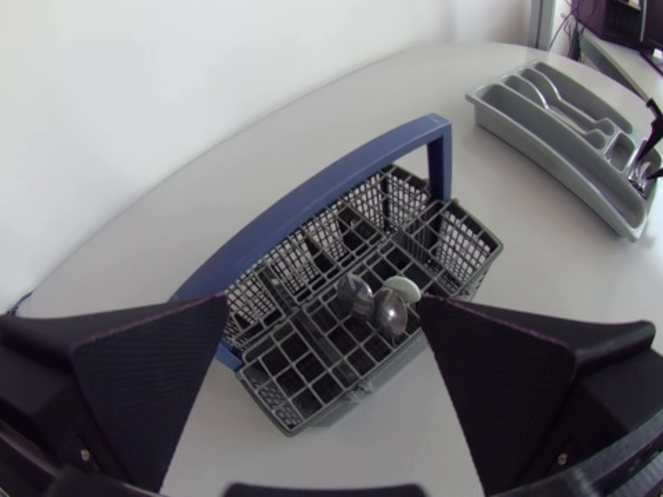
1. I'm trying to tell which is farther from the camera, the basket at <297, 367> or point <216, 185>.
I think point <216, 185>.
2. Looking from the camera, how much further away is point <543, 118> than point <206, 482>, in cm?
Around 13.7 centimeters deeper.
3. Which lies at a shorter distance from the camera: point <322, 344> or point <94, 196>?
Point <322, 344>, it seems.
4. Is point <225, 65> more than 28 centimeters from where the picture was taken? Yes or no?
Yes.
